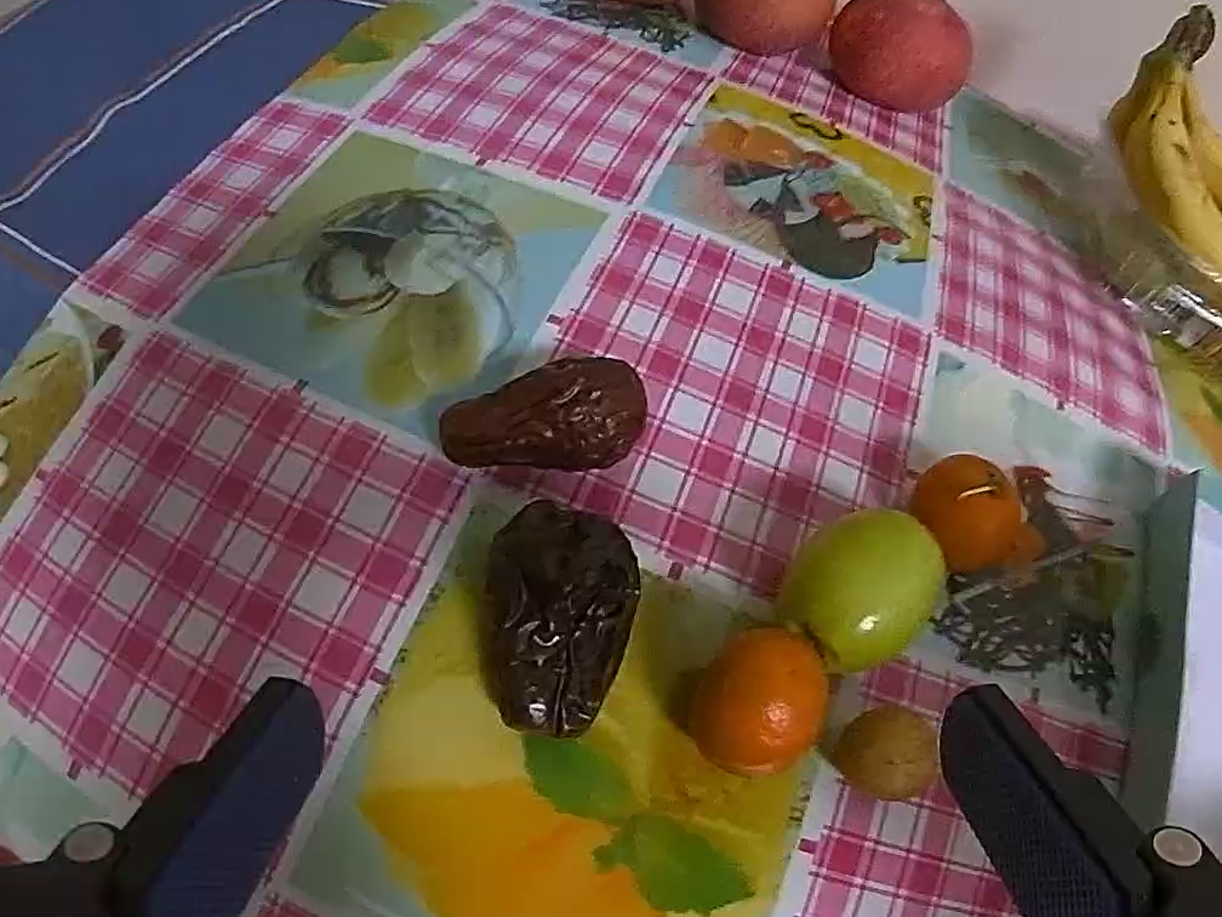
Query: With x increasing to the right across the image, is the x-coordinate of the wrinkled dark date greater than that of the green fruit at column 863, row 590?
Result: no
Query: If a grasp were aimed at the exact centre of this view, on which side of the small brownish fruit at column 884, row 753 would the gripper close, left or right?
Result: left
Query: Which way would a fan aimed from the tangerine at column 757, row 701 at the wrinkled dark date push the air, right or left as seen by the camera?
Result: left
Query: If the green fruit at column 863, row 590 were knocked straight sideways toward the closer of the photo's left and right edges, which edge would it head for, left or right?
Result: right
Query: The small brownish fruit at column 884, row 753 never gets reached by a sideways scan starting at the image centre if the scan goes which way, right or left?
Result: left
